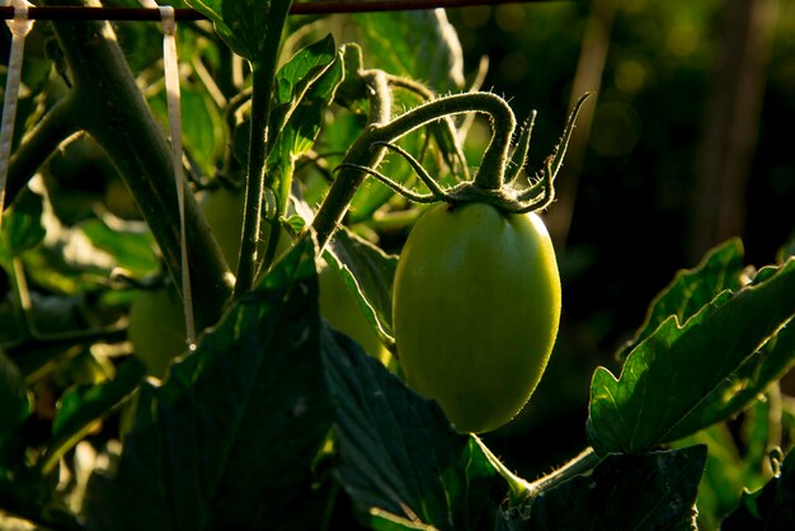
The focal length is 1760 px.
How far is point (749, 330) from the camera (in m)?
0.51
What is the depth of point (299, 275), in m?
0.46
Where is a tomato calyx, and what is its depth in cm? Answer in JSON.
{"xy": [488, 177], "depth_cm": 54.2}
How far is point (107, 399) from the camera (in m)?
0.65
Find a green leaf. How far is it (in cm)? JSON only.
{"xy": [302, 118], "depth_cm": 54.2}
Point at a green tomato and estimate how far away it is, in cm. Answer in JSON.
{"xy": [476, 310], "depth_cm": 52.1}
